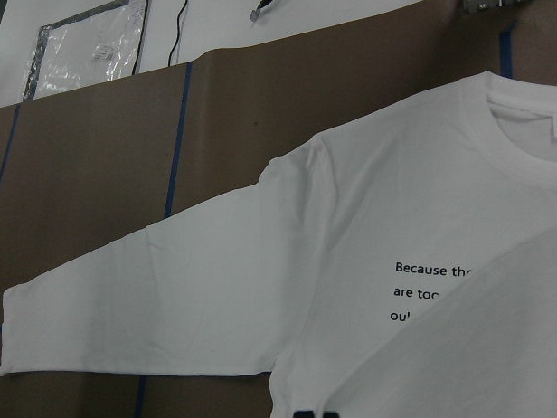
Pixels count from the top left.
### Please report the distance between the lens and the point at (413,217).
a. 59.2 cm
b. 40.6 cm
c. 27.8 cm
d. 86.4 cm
b

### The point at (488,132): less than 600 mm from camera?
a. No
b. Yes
b

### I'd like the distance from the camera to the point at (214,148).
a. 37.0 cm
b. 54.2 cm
b

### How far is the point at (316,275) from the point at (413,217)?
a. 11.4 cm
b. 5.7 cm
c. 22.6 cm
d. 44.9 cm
a

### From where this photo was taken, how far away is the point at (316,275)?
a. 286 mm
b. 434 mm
b

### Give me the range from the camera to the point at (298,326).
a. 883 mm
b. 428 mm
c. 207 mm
b

